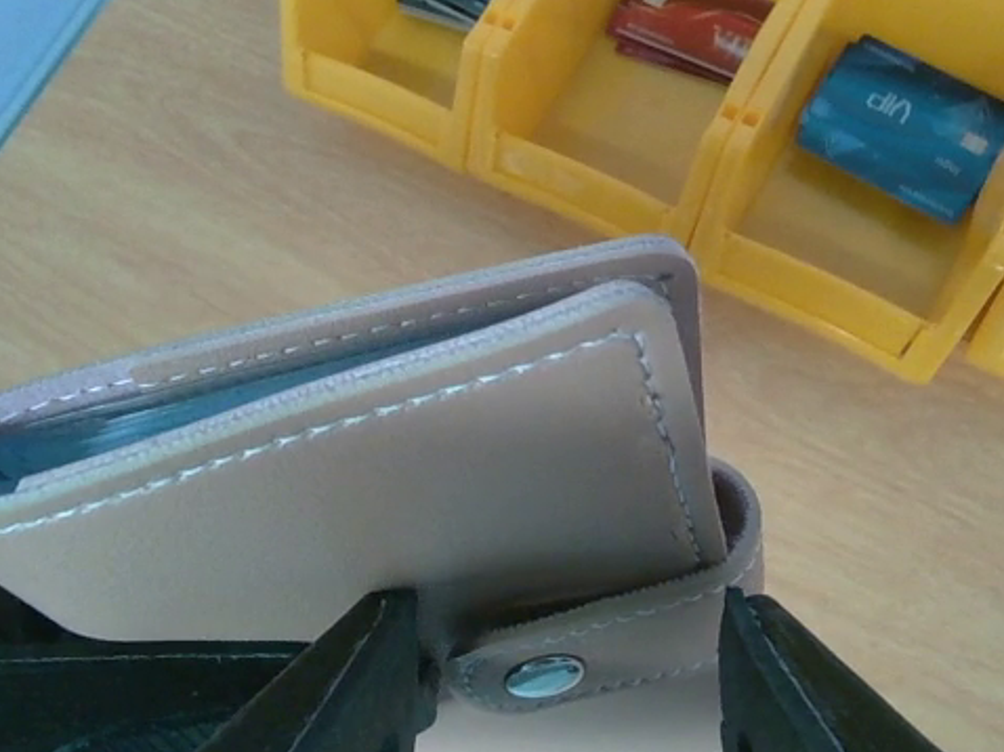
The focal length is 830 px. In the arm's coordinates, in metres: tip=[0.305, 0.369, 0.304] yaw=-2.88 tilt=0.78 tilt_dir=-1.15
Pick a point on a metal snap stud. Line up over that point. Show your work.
Metal snap stud: at (540, 677)
Where the gripper would land: (566, 637)
Offset right in the picture ≈ -0.003 m
Offset up in the picture ≈ -0.004 m
Picture right, in the arm's axes = (cos(yaw), sin(yaw)) = (cos(-2.88), sin(-2.88)) = (-0.966, -0.259)
Picture up, in the arm's axes = (-sin(yaw), cos(yaw)) = (0.259, -0.966)
Move = offset right × picture right + offset up × picture up = -0.003 × (-0.966, -0.259) + (-0.004) × (0.259, -0.966) = (0.002, 0.005) m
New position = tip + move = (0.305, 0.369) + (0.002, 0.005) = (0.307, 0.374) m
Distance to move = √(0.002² + 0.005²) = 0.005 m
Lined up already (within 0.02 m)? 0.005 < 0.02, so yes
